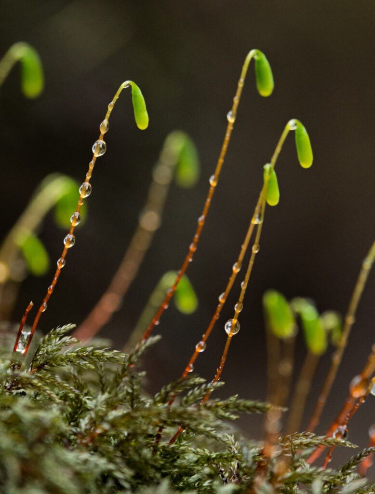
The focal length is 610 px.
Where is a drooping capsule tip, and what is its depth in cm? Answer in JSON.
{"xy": [139, 106], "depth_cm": 3.4}
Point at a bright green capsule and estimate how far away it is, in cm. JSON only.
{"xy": [29, 69], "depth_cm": 4.3}
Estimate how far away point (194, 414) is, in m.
0.030
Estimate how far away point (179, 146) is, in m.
0.049
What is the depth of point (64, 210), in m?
0.045
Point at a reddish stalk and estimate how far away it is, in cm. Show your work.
Pixel: (208, 198)
Opposite edges: (143, 340), (253, 49)
Apparent size = √((253 − 143)² + (340 − 49)²) = 311 px
True size ≈ 1.8 cm
Distance from the camera = focal length × true size / apparent size = 610 × 1.8 / 311 = 3.5 cm
